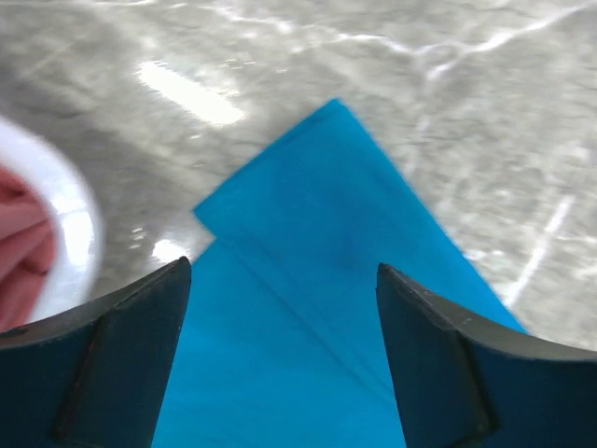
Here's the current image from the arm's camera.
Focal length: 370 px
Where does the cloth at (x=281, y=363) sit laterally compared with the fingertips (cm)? Left 0.6cm.
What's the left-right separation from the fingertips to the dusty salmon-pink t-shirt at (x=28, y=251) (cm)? Left 15.2cm.
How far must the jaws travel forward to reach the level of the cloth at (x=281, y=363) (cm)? 1.0cm.
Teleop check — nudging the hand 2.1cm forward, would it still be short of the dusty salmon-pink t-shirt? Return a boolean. True
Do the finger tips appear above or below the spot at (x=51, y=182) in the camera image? Below.
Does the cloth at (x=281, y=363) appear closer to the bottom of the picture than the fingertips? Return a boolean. True.
